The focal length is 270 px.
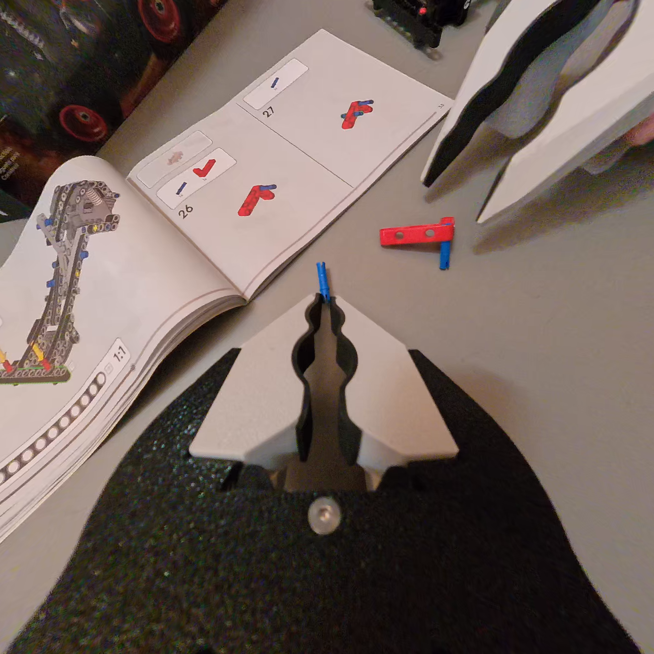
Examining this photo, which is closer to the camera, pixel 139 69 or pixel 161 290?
pixel 161 290

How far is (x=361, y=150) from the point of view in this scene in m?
0.183

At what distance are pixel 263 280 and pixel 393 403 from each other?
11.2cm

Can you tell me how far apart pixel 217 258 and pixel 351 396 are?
0.128m

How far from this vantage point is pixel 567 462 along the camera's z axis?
0.129 meters

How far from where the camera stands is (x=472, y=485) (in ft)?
0.192

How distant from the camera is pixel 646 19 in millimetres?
89

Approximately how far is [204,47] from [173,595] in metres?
0.328

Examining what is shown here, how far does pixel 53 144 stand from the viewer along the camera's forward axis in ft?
0.571

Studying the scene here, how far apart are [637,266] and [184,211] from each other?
10.50 inches

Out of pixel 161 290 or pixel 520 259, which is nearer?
pixel 161 290

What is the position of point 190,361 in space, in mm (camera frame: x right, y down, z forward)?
(-76, 19, 152)

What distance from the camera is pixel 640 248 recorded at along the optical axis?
0.507 ft

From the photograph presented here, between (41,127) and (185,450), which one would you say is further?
(41,127)

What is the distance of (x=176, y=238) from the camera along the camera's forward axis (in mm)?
155

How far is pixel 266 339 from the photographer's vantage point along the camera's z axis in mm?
102

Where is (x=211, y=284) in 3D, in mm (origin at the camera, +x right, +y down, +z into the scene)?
(-59, -22, 140)
